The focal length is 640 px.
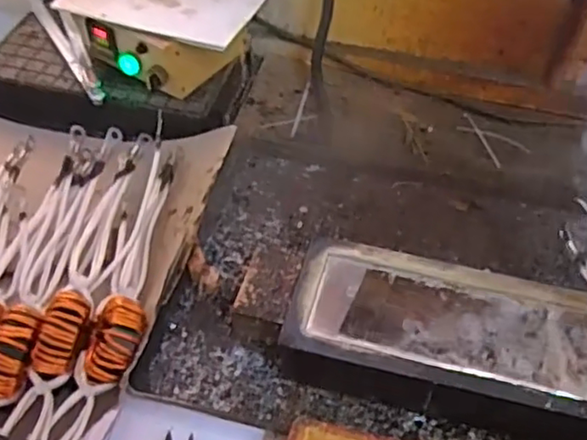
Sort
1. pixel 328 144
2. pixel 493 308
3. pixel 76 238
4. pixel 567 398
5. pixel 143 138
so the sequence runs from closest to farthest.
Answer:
pixel 567 398, pixel 493 308, pixel 76 238, pixel 143 138, pixel 328 144

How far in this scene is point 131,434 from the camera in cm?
60.4

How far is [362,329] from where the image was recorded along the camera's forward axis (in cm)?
60.2

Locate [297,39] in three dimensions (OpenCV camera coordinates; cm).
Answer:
(0.8, -28.4, 102.7)

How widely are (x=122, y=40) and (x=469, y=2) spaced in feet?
1.557

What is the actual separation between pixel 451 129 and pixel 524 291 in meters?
0.356

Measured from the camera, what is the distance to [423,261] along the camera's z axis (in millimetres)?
654

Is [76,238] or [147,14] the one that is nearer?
[76,238]

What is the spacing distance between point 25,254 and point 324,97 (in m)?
0.483

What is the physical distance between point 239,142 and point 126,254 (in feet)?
0.821

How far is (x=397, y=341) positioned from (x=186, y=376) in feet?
0.730

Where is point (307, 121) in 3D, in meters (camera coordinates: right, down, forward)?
(0.021, -0.142, 0.940)

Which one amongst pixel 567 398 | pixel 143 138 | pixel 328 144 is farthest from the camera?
pixel 328 144

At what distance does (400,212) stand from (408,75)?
287mm

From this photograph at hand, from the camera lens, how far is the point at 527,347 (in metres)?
0.587

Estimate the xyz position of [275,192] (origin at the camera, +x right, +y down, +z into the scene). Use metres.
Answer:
(-0.022, -0.035, 0.830)

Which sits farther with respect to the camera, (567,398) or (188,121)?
(188,121)

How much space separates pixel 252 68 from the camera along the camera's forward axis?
1004mm

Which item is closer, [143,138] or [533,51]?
[143,138]

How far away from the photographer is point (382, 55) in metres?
1.007

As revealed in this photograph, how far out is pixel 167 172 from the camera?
0.802 metres

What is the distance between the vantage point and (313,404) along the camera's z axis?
630 mm

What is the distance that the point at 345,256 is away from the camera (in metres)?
0.657
